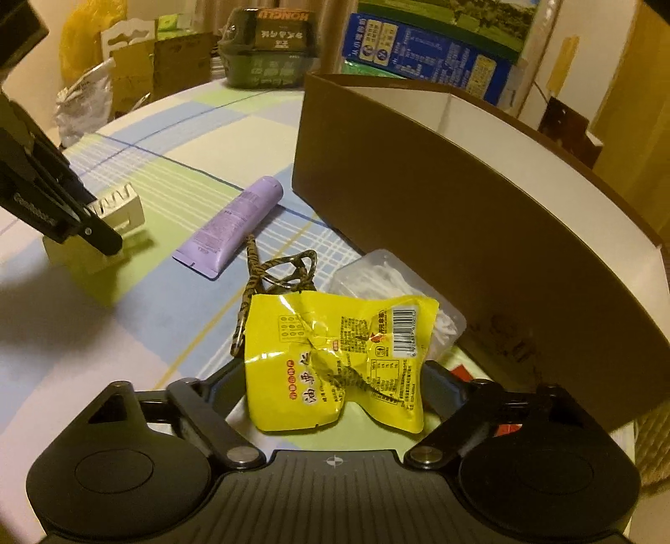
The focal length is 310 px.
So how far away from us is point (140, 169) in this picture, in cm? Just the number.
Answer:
28
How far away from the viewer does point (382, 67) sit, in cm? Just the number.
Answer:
41
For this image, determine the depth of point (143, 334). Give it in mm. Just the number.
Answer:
168
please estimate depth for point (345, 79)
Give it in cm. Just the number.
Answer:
23
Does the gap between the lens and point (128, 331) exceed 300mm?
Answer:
No
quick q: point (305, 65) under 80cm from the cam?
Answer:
Yes
